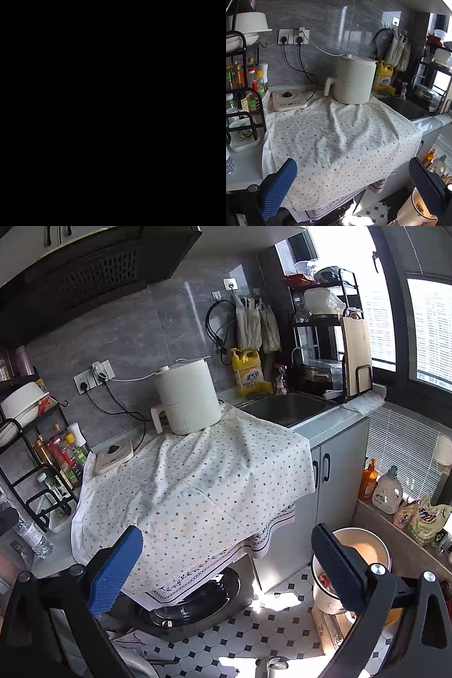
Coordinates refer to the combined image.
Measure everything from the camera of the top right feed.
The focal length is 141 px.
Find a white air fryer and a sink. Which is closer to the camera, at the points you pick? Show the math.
White air fryer: pixel (354, 80), depth ≈ 71.0 cm
Sink: pixel (402, 107), depth ≈ 106.1 cm
Compare the depths: 71.0 < 106.1
Closer: white air fryer
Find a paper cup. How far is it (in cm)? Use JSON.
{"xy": [411, 211], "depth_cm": 54.8}
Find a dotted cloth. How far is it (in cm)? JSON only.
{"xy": [338, 137], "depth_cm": 52.1}
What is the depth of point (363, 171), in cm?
51.7
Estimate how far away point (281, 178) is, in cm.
8.3
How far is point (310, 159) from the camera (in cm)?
41.5
